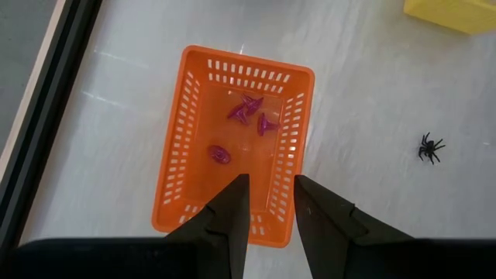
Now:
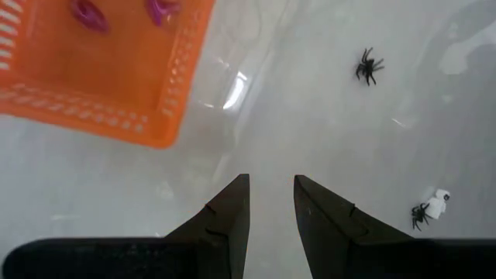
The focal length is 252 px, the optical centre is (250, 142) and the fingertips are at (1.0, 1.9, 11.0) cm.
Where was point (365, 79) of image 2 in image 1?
[428, 158]
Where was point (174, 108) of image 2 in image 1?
[285, 215]
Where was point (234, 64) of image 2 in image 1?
[320, 165]
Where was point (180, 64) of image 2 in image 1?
[283, 171]
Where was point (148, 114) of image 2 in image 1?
[260, 213]
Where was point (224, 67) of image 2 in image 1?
[311, 174]
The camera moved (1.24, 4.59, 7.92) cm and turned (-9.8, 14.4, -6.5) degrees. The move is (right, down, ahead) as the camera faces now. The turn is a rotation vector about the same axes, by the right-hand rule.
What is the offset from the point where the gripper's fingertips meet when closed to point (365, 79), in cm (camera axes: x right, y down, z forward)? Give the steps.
Match in image 1: (428, 158)
Lens distortion: small
Without the rotation = (428, 158) rotated by (9.8, -14.4, 6.5) degrees = (345, 130)
Disparity in y = 130 - 79 = 51 px
Pixels from centre = 130 - 142 = -12 px
Depth = (focal length * move down - pixels from centre * move ahead) / disparity = (252 * 4.59 - (-12) * 7.92) / 51 = (1156.68 - (-95.04)) / 51 = 1251.72 / 51 = 24.5 cm
Right of the camera = (x - centre x) * depth / focal length = (365 - 250) * 24.5 / 252 = 11.2 cm
Down from the camera = (y - centre y) * depth / focal length = (79 - 142) * 24.5 / 252 = -6.1 cm
From the fingertips = (right, down, depth) - fingertips = (11.2, -6.1, 24.5) - (1.0, 1.9, 11.0) = (10.2, -8.0, 13.5) cm
Between the fingers? no
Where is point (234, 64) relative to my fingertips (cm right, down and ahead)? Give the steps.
Match in image 1: (320, 165)
Lens distortion: small
Without the rotation = (320, 165) rotated by (9.8, -14.4, 6.5) degrees = (254, 126)
Disparity in y = 126 - 64 = 62 px
Pixels from centre = 126 - 142 = -16 px
Depth = (focal length * move down - pixels from centre * move ahead) / disparity = (252 * 4.59 - (-16) * 7.92) / 62 = (1156.68 - (-126.72)) / 62 = 1283.4 / 62 = 20.7 cm
Right of the camera = (x - centre x) * depth / focal length = (234 - 250) * 20.7 / 252 = -1.3 cm
Down from the camera = (y - centre y) * depth / focal length = (64 - 142) * 20.7 / 252 = -6.4 cm
From the fingertips = (right, down, depth) - fingertips = (-1.3, -6.4, 20.7) - (1.0, 1.9, 11.0) = (-2.3, -8.3, 9.7) cm
Between the fingers? no
